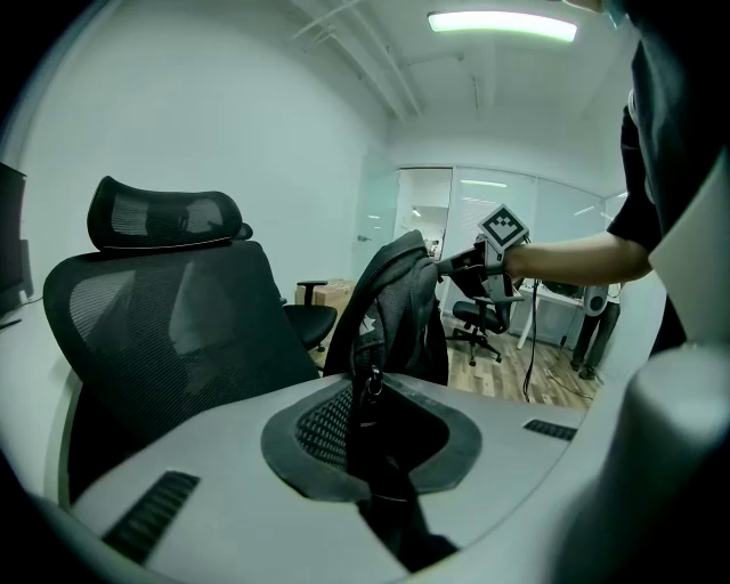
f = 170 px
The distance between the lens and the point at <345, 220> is 2.20 m.
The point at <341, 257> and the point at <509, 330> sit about 2.83 m from each other.
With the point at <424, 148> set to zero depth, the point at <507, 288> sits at -2.21 m.
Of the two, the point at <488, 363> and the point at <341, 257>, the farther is the point at <341, 257>.
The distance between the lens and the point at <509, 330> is 2.24 m.
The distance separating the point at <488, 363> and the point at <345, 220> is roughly 2.41 m.
